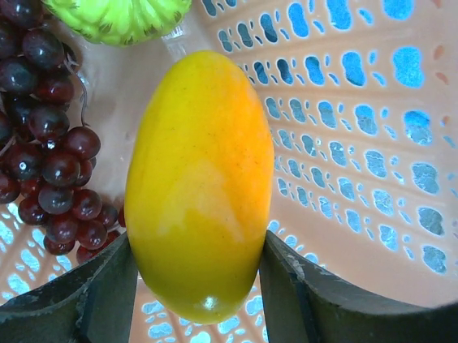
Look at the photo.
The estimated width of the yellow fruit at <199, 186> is 6 centimetres.
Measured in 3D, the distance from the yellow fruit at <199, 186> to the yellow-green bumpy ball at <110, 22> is 9 centimetres.
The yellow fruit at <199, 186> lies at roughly 11 centimetres from the camera.
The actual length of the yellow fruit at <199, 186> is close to 11 centimetres.
